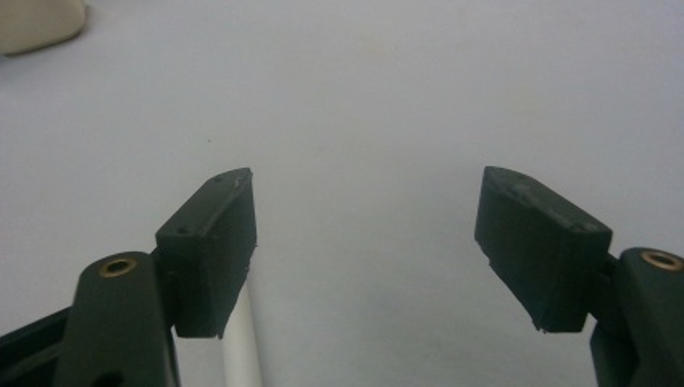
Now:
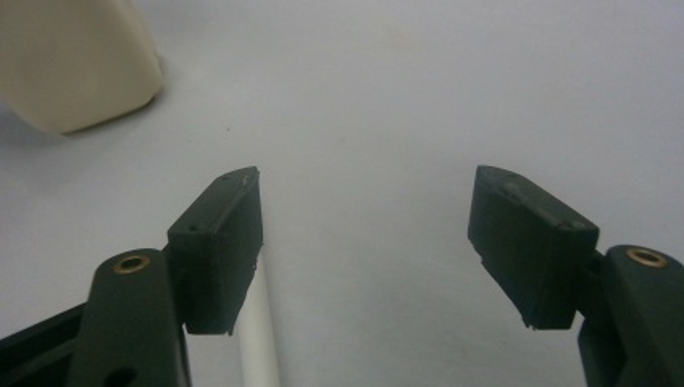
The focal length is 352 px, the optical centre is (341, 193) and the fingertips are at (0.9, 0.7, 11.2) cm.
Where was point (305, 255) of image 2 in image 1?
[289, 259]
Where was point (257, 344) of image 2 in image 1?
[238, 347]
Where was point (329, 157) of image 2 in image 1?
[315, 161]
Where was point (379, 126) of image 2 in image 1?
[364, 132]
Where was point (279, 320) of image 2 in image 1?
[262, 323]
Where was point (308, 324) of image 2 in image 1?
[291, 327]
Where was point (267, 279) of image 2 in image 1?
[250, 282]
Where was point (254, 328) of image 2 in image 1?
[235, 331]
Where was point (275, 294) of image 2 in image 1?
[257, 298]
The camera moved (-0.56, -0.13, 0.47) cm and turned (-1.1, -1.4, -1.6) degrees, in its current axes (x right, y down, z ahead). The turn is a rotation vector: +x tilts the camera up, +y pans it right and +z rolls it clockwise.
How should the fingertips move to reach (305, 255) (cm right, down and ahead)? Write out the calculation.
Match in image 1: (289, 259)
Lens distortion: small
With the camera's turn undone = (289, 259) rotated by (1.1, 1.4, 1.6) degrees = (296, 250)
Parallax in x = 296 - 305 = -9 px, too small to triangulate
Estimated depth: about 15.7 cm
Right of the camera = (x - centre x) * depth / focal length = (305 - 341) * 15.7 / 352 = -1.6 cm
Down from the camera = (y - centre y) * depth / focal length = (255 - 193) * 15.7 / 352 = 2.8 cm
From the fingertips = (right, down, depth) - fingertips = (-1.6, 2.8, 15.7) - (0.9, 0.7, 11.2) = (-2.5, 2.1, 4.5) cm
Between the fingers? no
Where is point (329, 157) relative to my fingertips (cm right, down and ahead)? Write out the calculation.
Match in image 1: (315, 161)
Lens distortion: small
With the camera's turn undone = (315, 161) rotated by (1.1, 1.4, 1.6) degrees = (325, 154)
Parallax in x = 325 - 329 = -4 px, too small to triangulate
Estimated depth: about 18.6 cm
Right of the camera = (x - centre x) * depth / focal length = (329 - 341) * 18.6 / 352 = -0.6 cm
Down from the camera = (y - centre y) * depth / focal length = (157 - 193) * 18.6 / 352 = -1.9 cm
From the fingertips = (right, down, depth) - fingertips = (-0.6, -1.9, 18.6) - (0.9, 0.7, 11.2) = (-1.5, -2.6, 7.4) cm
Between the fingers? no
